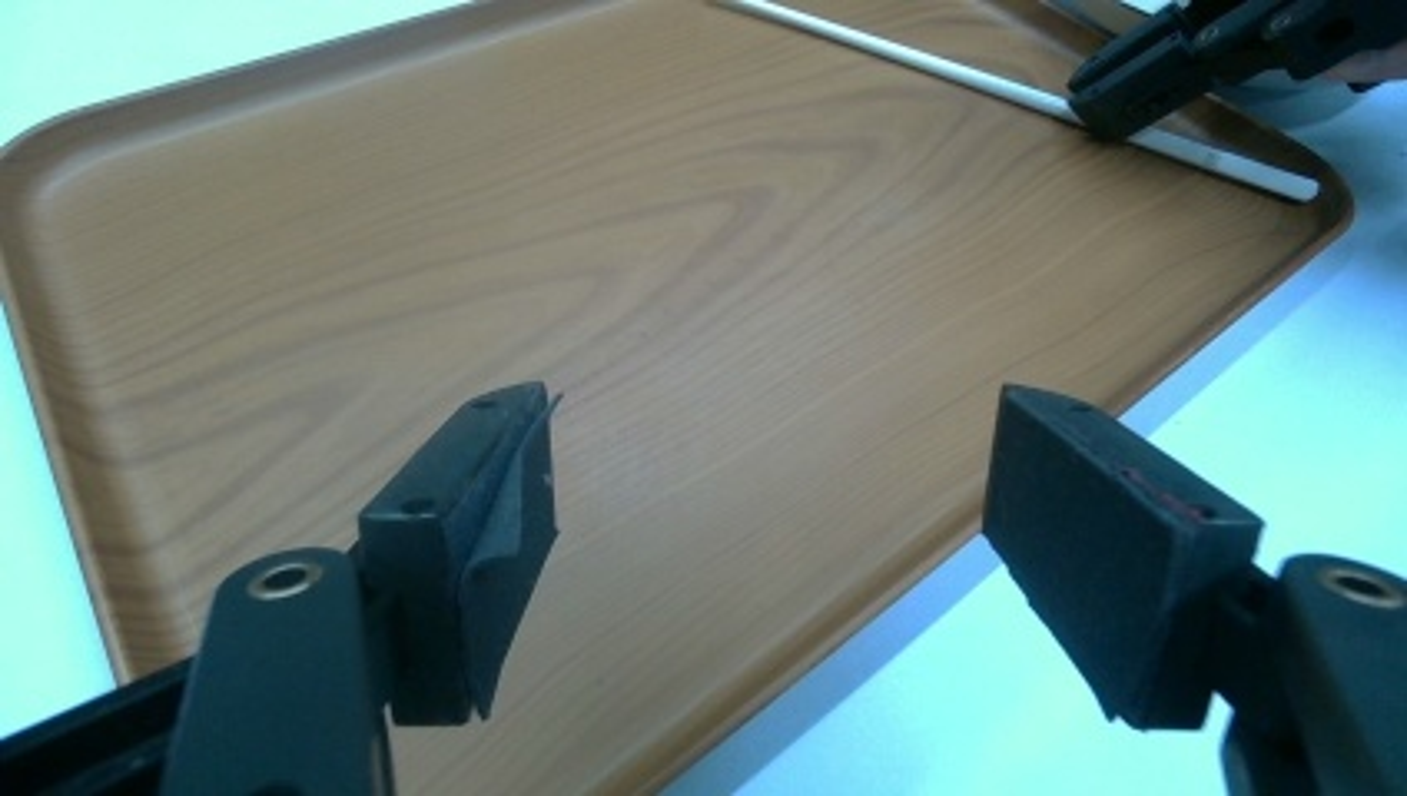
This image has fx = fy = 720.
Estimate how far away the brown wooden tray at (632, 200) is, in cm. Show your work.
Real size ≈ 39.1 cm
Edge pixels: (73, 530), (1340, 182)
Size in the image = √((1340 - 73)² + (530 - 182)²) = 1314 px
Distance = focal length · real size / size in the image = 720 · 39.1 / 1314 = 21.4 cm
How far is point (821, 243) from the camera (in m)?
0.232
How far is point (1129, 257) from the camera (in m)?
0.239
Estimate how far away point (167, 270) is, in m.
0.208
